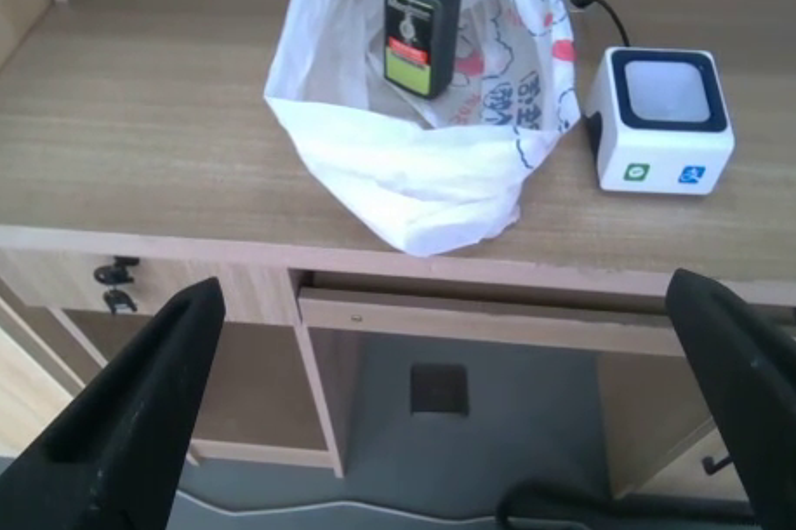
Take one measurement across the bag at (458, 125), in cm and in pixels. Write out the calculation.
Actual size ≈ 22.1 cm
Endpoints: (282, 125), (574, 125)
Size in pixels = 574 − 282 = 292 px
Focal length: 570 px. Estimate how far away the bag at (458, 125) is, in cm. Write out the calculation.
Depth = focal length × actual size ÷ size in pixels = 570 × 22.1 ÷ 292 = 43.1 cm
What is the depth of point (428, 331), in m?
0.573
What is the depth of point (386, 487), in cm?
107.0
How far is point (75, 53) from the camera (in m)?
0.593
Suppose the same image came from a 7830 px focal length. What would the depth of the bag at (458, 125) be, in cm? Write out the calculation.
Depth = focal length × actual size ÷ size in pixels = 7830 × 22.1 ÷ 292 = 592.6 cm
